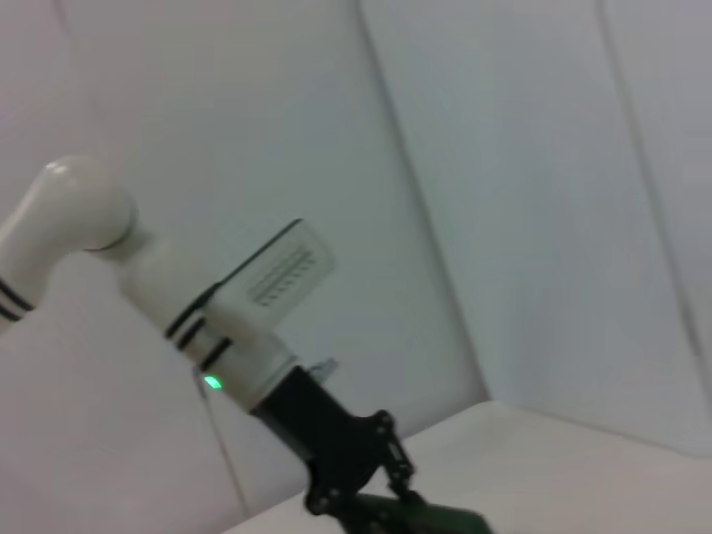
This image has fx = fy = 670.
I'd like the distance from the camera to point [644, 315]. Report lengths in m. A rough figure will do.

0.63

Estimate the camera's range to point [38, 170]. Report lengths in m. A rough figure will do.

0.80

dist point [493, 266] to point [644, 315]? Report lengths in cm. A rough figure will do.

23

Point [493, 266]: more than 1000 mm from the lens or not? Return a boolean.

false

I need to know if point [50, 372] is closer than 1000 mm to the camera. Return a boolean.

true

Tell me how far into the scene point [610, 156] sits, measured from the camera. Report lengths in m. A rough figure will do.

0.60

